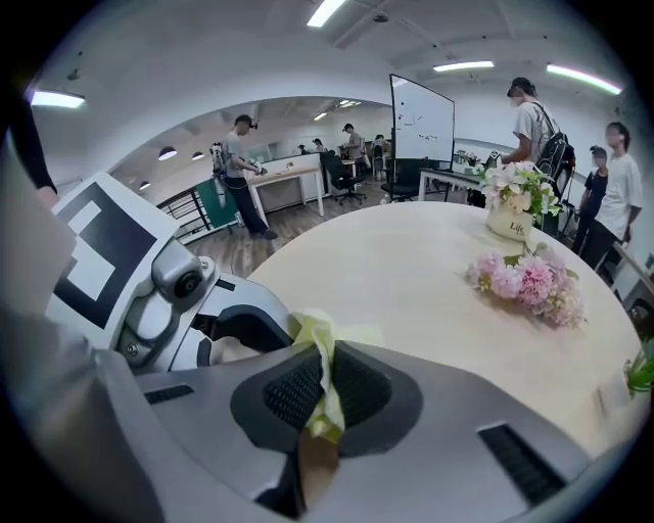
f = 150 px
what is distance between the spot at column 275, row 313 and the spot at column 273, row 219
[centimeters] Approximately 292.7 cm.
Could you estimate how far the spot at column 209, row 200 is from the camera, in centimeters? Approximately 220.4 cm.
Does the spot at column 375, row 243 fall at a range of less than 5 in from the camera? No.
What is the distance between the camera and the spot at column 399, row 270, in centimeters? Approximately 22.6 cm.
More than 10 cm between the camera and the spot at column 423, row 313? Yes.
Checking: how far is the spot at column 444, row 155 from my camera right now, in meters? Approximately 1.607 m.
